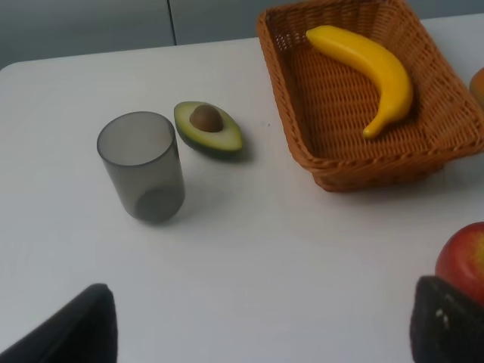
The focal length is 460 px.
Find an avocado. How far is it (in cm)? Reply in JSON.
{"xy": [209, 128], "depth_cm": 50.9}
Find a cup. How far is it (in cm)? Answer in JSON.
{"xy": [144, 166], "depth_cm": 39.5}
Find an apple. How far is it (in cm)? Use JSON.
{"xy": [466, 259], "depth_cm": 36.5}
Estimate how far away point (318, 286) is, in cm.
42.1
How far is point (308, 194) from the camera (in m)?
0.490
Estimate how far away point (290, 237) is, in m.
0.456
